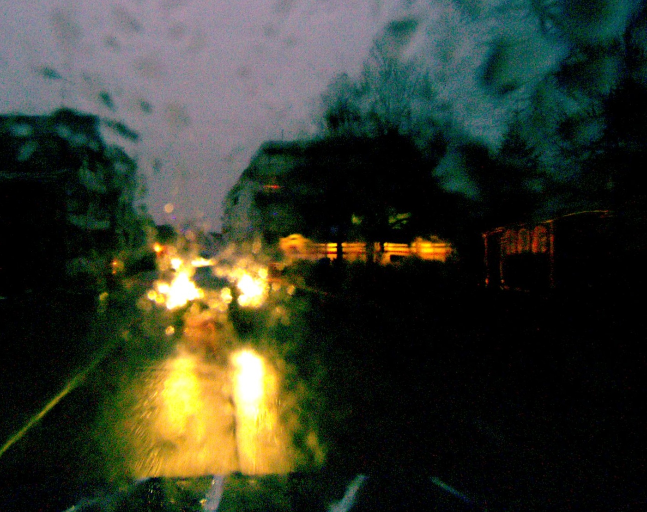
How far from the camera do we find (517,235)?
13.6m

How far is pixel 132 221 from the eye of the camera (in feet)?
98.0

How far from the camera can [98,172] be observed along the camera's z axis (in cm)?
2153

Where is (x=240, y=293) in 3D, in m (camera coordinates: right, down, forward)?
(-1.95, 0.85, 9.43)

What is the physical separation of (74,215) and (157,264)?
92.2 feet

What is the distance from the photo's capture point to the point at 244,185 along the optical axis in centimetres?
4815

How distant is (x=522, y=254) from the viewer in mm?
13441

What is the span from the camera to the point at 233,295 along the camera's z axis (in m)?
8.98

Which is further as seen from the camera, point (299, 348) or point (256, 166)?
point (256, 166)

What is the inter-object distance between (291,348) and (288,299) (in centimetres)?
769

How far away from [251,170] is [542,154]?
2765 centimetres

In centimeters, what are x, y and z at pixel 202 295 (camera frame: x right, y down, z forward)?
(-266, 86, 883)

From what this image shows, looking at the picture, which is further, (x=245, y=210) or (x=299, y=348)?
(x=245, y=210)

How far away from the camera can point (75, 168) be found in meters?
17.4

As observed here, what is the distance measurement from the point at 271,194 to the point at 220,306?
36.4 m

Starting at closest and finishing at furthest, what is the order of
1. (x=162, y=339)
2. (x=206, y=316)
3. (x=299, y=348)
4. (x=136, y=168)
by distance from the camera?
(x=299, y=348) → (x=162, y=339) → (x=206, y=316) → (x=136, y=168)

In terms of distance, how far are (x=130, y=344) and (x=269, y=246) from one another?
37.0 m

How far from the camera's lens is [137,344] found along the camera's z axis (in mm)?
7415

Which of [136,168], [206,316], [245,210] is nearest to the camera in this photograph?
[206,316]

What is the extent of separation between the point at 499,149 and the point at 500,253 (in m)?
8.16

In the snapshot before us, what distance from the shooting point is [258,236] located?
40.3m

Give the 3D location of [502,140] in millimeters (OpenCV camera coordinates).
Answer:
(7802, -5288, 22219)
